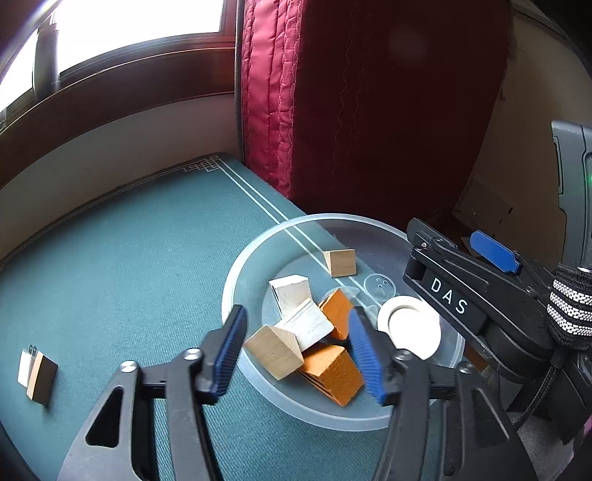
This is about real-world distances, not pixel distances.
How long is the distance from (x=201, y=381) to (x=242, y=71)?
434 mm

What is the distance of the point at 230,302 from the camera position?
0.173 m

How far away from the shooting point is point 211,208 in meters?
0.320

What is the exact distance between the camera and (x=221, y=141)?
46.6 centimetres

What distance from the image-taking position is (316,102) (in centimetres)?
25.4

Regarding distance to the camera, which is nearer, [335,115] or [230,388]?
[230,388]

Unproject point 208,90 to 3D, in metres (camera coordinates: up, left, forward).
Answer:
(0.336, 0.184, 0.365)

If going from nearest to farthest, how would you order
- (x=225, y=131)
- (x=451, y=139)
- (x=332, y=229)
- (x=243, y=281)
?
(x=243, y=281) → (x=332, y=229) → (x=225, y=131) → (x=451, y=139)

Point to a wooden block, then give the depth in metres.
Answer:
(274, 352), 0.150 metres

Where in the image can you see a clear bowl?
[237,285]

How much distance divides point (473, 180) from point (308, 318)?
1898 mm

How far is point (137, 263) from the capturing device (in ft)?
0.764

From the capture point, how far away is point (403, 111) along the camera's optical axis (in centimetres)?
33.3

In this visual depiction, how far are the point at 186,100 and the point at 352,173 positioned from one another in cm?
36.9

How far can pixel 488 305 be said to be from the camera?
60mm

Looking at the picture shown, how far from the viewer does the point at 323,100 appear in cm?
25.5

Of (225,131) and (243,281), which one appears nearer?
(243,281)

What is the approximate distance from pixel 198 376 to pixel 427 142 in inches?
25.11

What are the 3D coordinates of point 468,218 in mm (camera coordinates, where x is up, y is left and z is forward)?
(264, -1412, 1470)
